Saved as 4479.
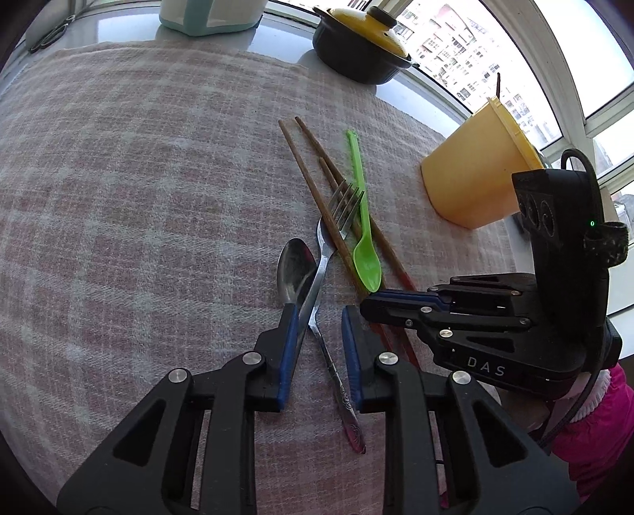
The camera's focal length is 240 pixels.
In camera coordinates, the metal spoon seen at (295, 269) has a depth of 157 mm.
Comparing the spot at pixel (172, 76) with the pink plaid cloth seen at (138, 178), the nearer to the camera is the pink plaid cloth seen at (138, 178).
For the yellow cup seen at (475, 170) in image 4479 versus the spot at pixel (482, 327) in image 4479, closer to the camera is the spot at pixel (482, 327) in image 4479.
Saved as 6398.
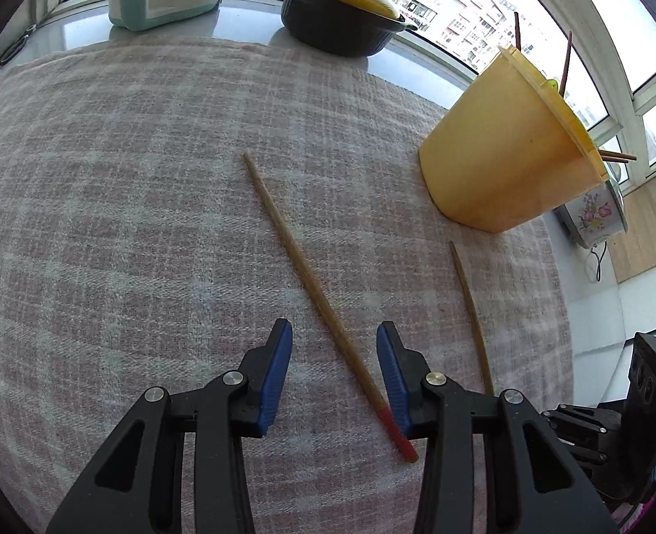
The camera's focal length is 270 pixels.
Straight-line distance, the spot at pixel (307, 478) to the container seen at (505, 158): 229 mm.
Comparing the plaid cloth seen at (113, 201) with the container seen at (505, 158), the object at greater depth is the container.
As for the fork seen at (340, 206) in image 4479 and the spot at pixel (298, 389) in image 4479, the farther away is the fork seen at (340, 206) in image 4479.
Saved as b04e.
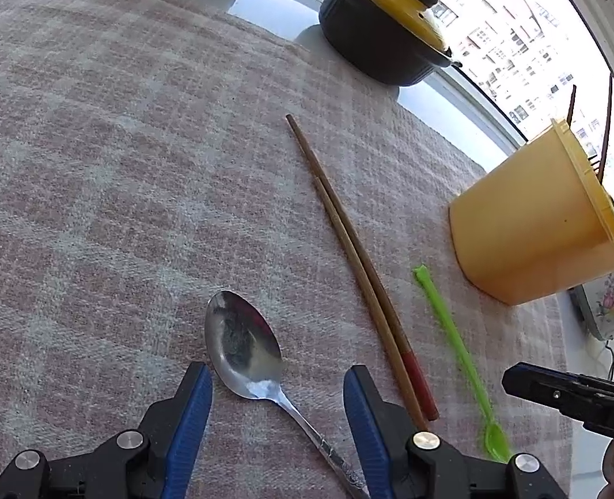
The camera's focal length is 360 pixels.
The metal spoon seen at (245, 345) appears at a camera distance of 145 mm.
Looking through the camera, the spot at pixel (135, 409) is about 115 mm away.
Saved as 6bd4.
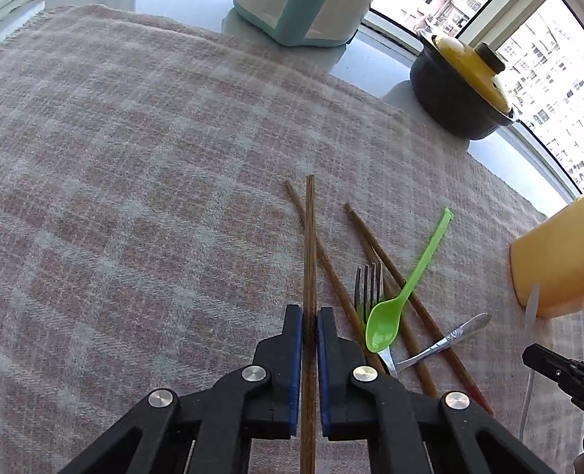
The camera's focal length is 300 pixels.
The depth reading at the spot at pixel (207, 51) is 238 mm.
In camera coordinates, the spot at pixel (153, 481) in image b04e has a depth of 60 mm.
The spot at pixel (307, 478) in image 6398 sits 109 mm from the camera.
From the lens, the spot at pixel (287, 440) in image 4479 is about 118 mm away.
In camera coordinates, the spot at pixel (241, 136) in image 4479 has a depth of 177 mm.
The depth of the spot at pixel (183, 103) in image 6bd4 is 204 mm.
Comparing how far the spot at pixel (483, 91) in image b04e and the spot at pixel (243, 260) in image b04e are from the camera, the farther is the spot at pixel (483, 91) in image b04e.
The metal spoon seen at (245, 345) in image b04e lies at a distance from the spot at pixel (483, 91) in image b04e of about 675 mm.
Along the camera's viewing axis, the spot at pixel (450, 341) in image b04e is 237 mm out.
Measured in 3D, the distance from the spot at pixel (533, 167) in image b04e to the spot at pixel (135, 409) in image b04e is 294 mm.
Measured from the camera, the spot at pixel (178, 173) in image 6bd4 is 180 mm away.
